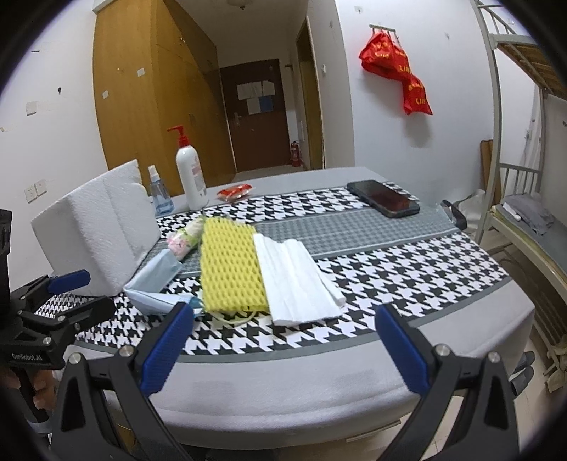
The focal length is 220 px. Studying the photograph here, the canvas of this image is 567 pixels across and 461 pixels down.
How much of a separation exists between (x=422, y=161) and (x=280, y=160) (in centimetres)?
291.7

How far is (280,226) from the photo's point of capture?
35.0 cm

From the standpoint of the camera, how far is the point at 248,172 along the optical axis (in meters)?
3.815

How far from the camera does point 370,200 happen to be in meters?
0.373

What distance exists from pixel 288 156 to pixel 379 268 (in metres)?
3.927

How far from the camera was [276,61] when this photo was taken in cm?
282.3

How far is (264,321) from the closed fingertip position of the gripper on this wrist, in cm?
8.2

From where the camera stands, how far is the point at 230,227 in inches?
9.71

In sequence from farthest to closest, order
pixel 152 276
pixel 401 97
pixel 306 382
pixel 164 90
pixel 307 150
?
pixel 307 150
pixel 164 90
pixel 401 97
pixel 152 276
pixel 306 382

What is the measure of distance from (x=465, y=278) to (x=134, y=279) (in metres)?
0.389

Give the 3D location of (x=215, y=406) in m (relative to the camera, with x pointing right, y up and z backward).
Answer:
(-0.053, -0.128, -0.126)

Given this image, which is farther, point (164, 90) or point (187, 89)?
point (187, 89)

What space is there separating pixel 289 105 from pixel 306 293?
3944 millimetres

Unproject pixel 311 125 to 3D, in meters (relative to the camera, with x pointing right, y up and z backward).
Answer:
(0.357, 1.513, -2.544)

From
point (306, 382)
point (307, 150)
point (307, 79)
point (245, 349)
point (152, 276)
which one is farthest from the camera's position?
point (307, 150)

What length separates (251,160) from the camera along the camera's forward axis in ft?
12.500

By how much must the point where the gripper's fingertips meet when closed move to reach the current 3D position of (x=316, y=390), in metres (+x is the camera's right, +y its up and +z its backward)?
(0.023, -0.075, -0.004)

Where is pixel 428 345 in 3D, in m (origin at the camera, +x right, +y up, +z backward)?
(0.059, -0.042, -0.066)

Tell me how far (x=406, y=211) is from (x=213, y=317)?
33.4cm

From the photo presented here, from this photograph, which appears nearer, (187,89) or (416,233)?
(416,233)

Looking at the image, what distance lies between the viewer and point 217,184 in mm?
2573

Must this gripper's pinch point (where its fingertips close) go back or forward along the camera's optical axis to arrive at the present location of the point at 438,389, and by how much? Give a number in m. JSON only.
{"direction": "back", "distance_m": 0.085}

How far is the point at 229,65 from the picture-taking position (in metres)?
2.797

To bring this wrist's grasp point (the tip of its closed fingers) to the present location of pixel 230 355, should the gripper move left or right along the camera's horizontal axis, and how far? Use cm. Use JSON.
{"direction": "left", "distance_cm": 4.8}

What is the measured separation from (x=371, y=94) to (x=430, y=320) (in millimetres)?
1425

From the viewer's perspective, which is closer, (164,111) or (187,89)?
(164,111)

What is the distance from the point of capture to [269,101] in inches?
127.44
